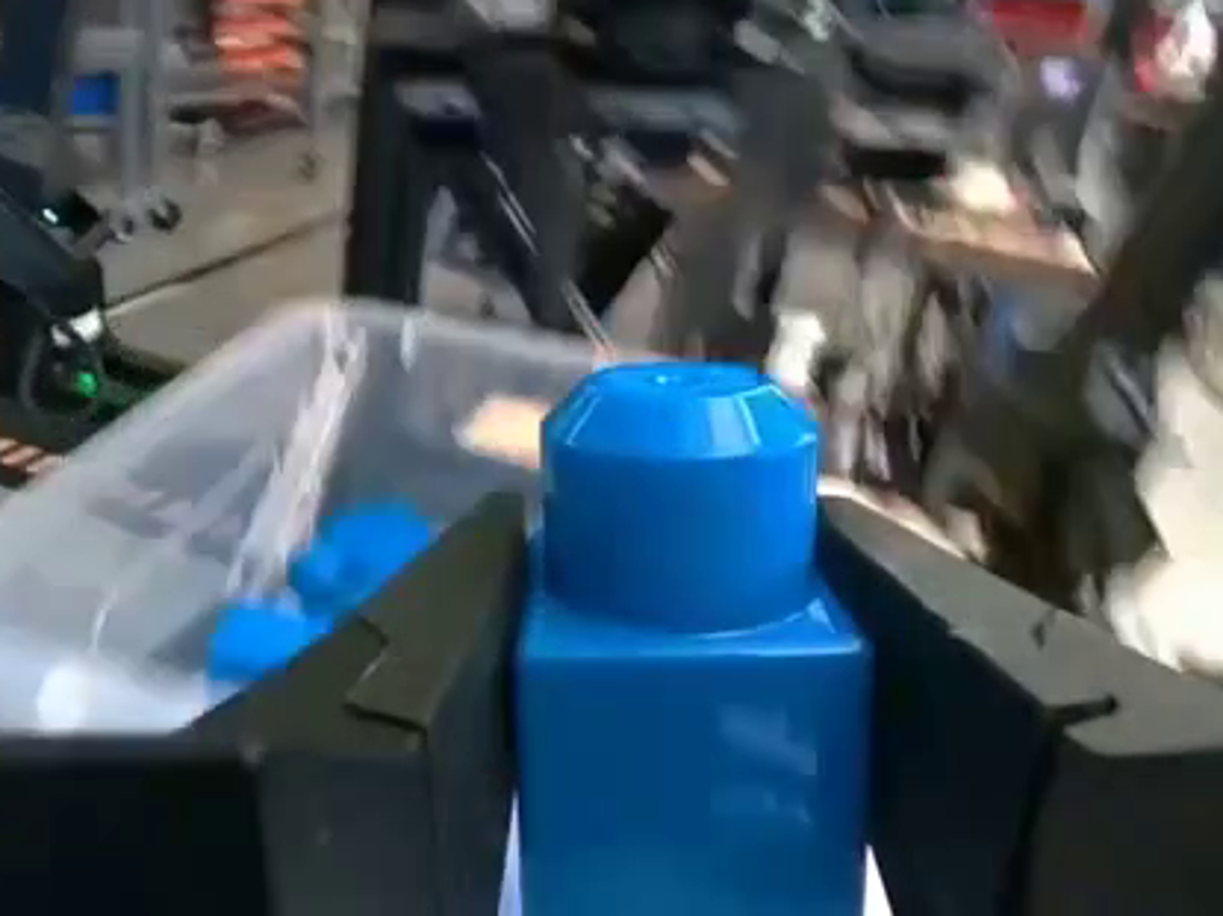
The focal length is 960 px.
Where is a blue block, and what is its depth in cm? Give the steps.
Position in the image: (676, 493)
Edges: (520, 640), (861, 640)
Size in the image = 861 − 520 = 341 px
Real size ≈ 3.0 cm
Distance from the camera = focal length × real size / size in the image = 960 × 3.0 / 341 = 8.4 cm
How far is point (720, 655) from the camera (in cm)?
8.1
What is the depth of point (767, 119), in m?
0.257
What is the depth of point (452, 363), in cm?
43.4
